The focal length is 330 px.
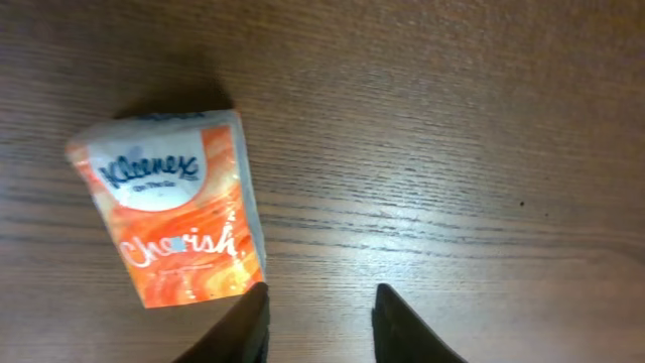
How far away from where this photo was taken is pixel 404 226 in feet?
0.555

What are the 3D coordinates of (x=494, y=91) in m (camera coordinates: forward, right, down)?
(0.141, 0.076, -0.039)

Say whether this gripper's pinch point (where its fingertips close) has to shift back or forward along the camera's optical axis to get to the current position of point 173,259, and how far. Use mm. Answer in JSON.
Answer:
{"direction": "forward", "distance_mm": 23}

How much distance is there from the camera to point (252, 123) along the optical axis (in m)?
0.132

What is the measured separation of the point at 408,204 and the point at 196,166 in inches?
4.10

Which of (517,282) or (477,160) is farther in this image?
(517,282)

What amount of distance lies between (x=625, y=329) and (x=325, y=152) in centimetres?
28.9

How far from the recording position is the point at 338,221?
161 millimetres

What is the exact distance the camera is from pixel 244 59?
0.394ft

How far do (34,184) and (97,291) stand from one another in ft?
0.200

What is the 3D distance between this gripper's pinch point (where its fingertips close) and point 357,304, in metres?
0.106

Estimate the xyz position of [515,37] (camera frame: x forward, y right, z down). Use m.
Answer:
(0.132, 0.080, -0.058)

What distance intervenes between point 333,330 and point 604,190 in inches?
6.85

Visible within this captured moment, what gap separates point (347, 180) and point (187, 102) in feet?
0.245

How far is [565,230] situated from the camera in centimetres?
19.0

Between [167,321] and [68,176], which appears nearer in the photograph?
[68,176]

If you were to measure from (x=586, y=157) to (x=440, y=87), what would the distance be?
0.313ft

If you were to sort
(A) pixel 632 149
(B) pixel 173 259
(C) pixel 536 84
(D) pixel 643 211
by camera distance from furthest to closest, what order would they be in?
1. (D) pixel 643 211
2. (A) pixel 632 149
3. (C) pixel 536 84
4. (B) pixel 173 259

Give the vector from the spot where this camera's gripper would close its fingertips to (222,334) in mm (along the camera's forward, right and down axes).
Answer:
(-31, -19, -5)

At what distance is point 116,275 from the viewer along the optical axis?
156mm

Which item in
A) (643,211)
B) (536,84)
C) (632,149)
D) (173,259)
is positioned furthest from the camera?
(643,211)

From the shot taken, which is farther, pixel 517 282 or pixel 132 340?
pixel 517 282

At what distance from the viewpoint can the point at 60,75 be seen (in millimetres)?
113

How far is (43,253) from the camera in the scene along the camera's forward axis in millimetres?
144

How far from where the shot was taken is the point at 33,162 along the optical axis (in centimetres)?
12.5

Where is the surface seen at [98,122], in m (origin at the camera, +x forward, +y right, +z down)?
(0.122, -0.083, -0.022)

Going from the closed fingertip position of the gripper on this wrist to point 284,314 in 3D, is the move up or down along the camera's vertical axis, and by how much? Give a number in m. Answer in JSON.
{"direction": "down", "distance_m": 0.041}
